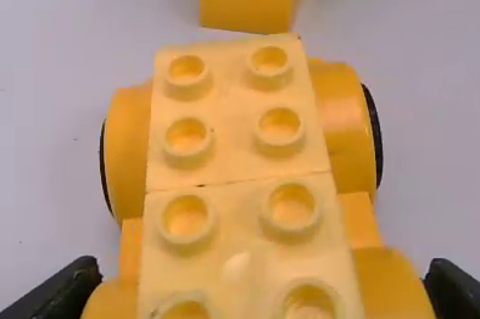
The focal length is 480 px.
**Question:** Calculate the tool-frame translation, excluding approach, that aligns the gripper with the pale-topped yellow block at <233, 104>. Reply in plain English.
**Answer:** Move 0.5 cm left and 3.4 cm up.

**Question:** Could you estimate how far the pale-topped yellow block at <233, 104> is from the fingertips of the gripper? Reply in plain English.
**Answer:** That's about 3.7 cm.

